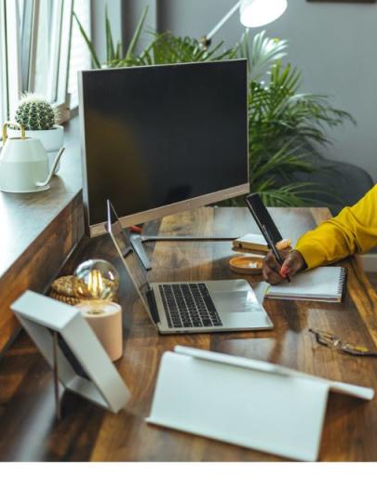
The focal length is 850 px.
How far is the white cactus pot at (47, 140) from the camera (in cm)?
240.4
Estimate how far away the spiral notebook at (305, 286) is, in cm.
179.0
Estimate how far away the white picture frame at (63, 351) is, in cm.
114.0
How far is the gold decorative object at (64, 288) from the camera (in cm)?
145.2
